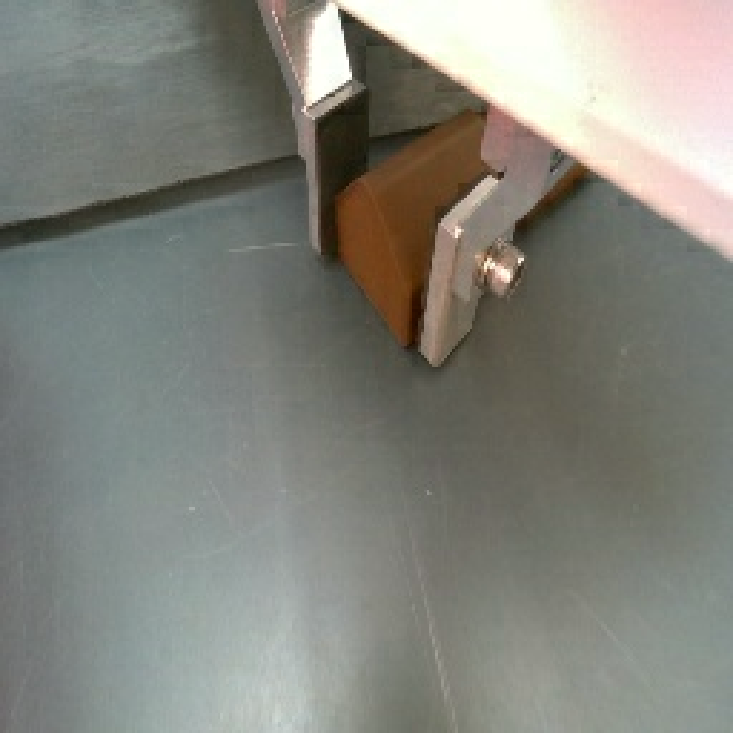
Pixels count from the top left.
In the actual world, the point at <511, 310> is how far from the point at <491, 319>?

7 mm

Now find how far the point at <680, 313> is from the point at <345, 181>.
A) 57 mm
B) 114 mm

B

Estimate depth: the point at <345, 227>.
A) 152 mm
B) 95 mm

A

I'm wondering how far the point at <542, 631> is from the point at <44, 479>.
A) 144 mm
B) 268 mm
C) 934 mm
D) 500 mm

A

